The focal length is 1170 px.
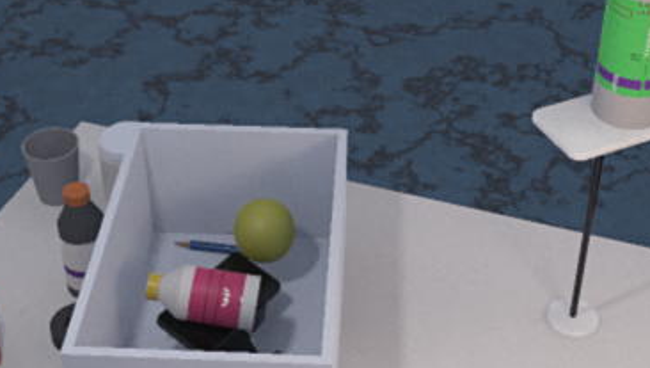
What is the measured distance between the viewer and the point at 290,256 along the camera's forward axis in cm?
148.7

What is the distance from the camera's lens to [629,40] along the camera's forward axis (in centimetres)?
114.1

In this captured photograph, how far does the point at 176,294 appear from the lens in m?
1.269

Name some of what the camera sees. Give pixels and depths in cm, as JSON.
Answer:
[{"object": "bottle", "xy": [79, 233], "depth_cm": 136.6}]

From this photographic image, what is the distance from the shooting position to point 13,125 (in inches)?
110.32

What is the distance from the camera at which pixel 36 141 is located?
1.561m

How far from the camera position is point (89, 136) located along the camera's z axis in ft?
5.557

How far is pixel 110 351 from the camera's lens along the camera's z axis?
3.723 ft

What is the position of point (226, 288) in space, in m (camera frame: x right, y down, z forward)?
(-0.106, 0.113, 1.271)

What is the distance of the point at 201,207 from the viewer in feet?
4.899

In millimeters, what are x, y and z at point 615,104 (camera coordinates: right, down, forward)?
(297, -82, 1191)
